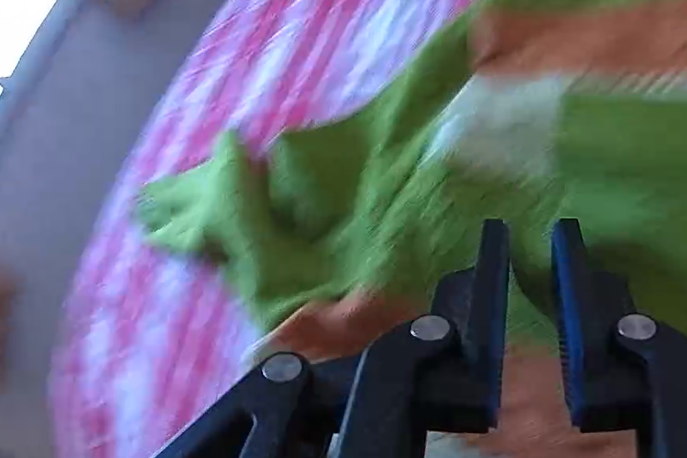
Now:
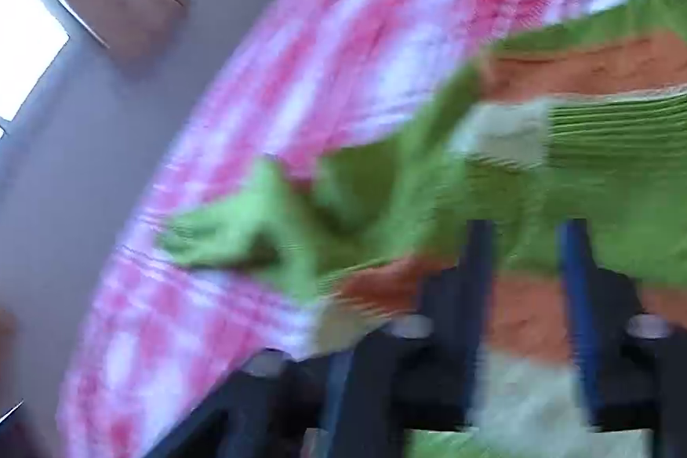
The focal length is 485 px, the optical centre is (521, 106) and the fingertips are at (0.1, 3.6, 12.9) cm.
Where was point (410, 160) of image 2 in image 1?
[382, 149]
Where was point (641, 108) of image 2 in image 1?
out of view
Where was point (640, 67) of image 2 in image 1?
out of view
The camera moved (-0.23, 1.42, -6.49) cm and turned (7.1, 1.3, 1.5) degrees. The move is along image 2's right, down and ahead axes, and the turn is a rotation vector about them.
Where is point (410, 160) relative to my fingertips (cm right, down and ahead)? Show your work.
In image 1: (382, 149)
Lens distortion: small
With the camera's turn undone = (382, 149) rotated by (-7.1, -1.3, -1.5) degrees = (369, 215)
Parallax in y = 215 - 160 = 55 px
Pixels from centre = 215 - 106 = 109 px
Depth = (focal length * move down - pixels from centre * move ahead) / parallax = (485 * 1.42 - 109 * (-6.49)) / 55 = (688.7 - (-707.41)) / 55 = 1396.11 / 55 = 25.4 cm
Right of the camera = (x - centre x) * depth / focal length = (410 - 521) * 25.4 / 485 = -5.8 cm
Down from the camera = (y - centre y) * depth / focal length = (160 - 106) * 25.4 / 485 = 2.8 cm
Offset = (right, down, depth) - fingertips = (-5.8, 2.8, 25.4) - (0.1, 3.6, 12.9) = (-5.9, -0.8, 12.5) cm
Would closing now pinch that exact spot? no
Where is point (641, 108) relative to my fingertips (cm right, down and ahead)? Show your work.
In image 1: out of view, so can't triangulate
Depth by eye ~ 19.7 cm
Right of the camera = (x - centre x) * depth / focal length = (641 - 521) * 19.7 / 485 = 4.9 cm
Down from the camera = (y - centre y) * depth / focal length = (108 - 106) * 19.7 / 485 = 0.1 cm
Offset = (right, down, depth) - fingertips = (4.9, 0.1, 19.7) - (0.1, 3.6, 12.9) = (4.8, -3.5, 6.8) cm
Would closing now pinch that exact spot? no
